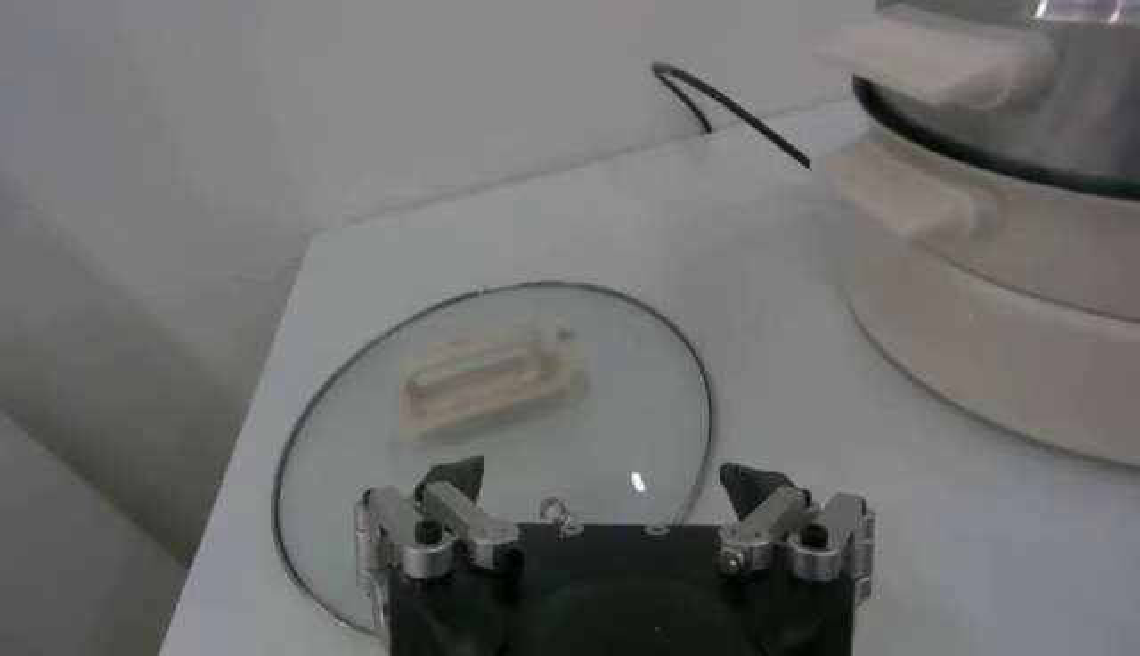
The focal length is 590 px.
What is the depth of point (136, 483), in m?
0.801
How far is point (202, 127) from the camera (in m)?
0.558
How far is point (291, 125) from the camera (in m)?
0.574
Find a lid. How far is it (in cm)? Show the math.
Pixel: (540, 377)
Edges: (272, 514), (700, 362)
Span in pixels = √((700 − 272)² + (514 − 362)²) = 454 px
True span ≈ 28.3 cm
Distance from the camera = focal length × true span / span in pixels = 590 × 28.3 / 454 = 36.8 cm
